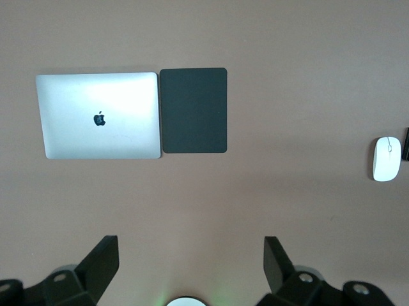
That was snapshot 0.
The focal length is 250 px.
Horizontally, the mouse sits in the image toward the right.
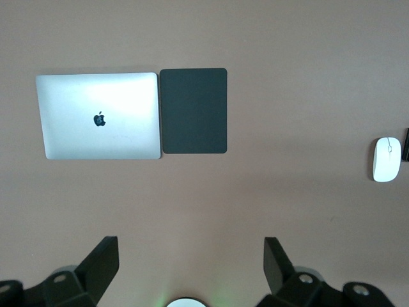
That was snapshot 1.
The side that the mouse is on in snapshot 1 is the right.
